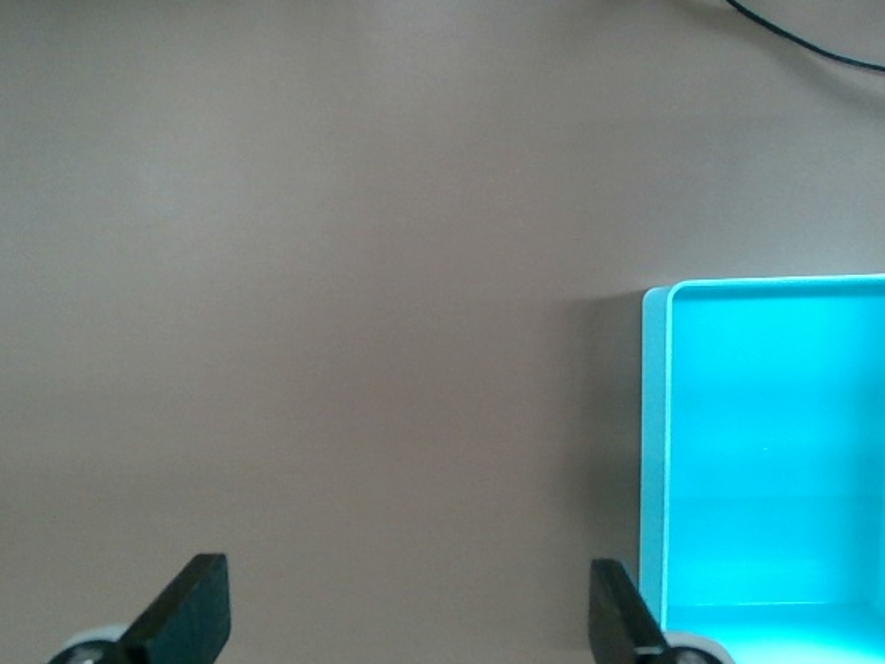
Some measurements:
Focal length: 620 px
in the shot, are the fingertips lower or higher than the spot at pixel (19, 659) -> higher
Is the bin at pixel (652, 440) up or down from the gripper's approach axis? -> down
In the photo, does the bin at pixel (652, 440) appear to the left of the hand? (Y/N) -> N
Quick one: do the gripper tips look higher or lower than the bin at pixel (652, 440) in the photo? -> lower
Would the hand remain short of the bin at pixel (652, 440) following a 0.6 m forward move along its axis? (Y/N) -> N
